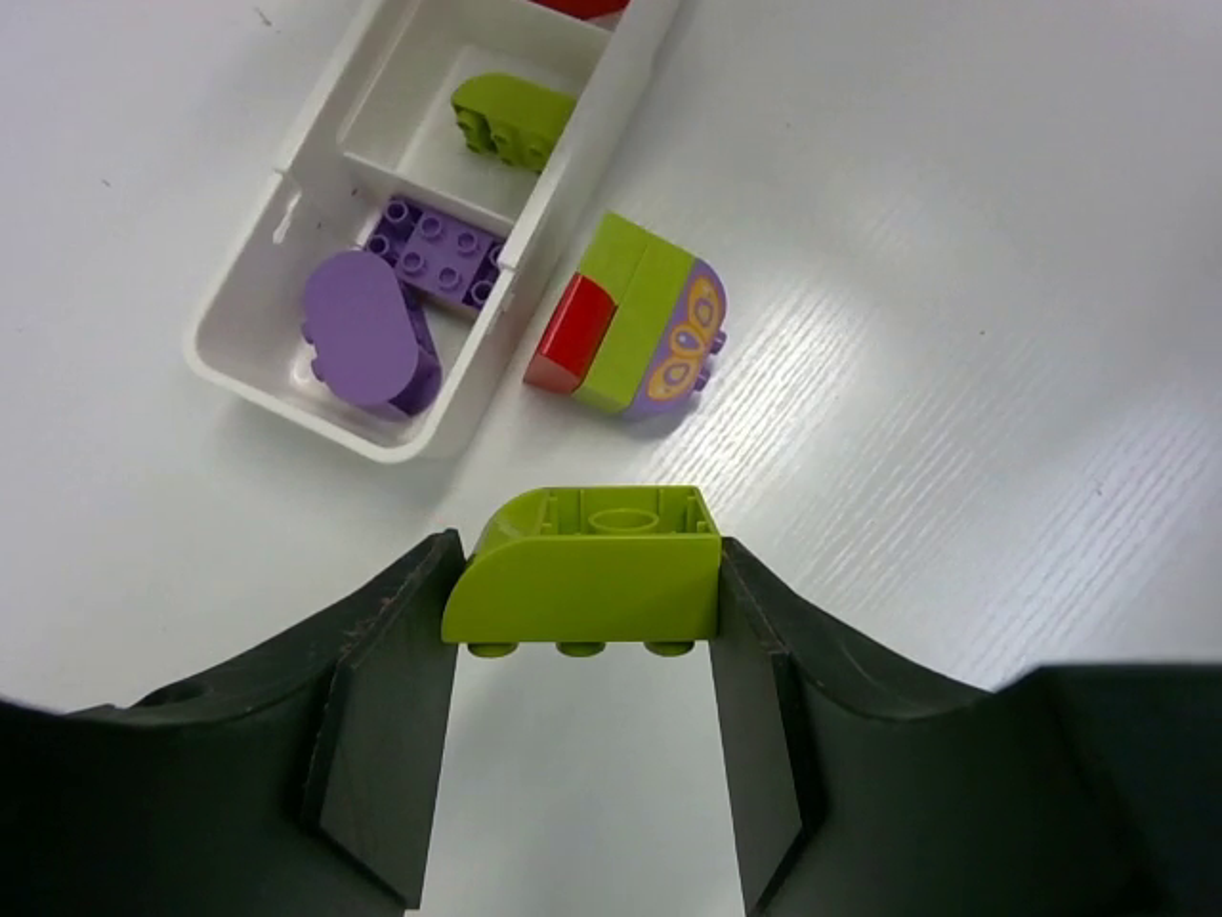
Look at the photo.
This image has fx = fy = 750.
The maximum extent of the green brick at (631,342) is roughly 66 millimetres.
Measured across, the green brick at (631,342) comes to 18 millimetres.
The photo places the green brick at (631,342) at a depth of 274 millimetres.
